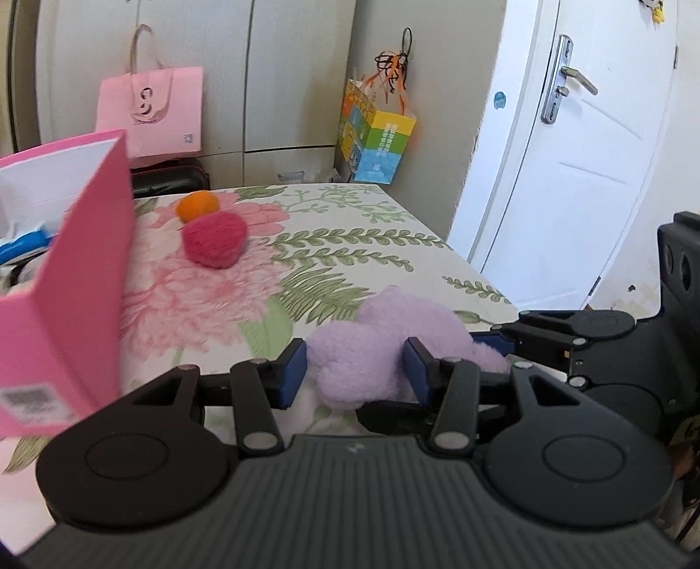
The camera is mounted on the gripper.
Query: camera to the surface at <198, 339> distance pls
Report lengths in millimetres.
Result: 210 mm
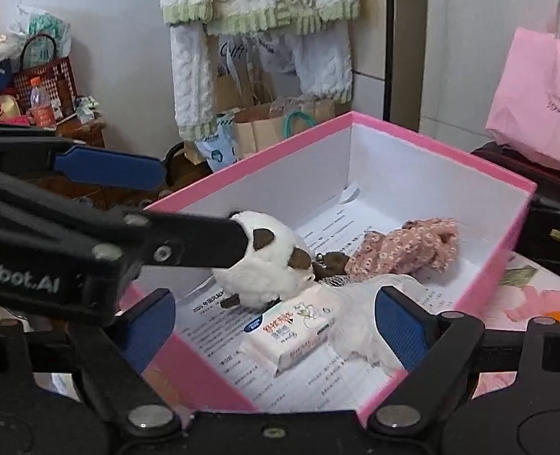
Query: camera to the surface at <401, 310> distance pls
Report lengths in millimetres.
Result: 116 mm
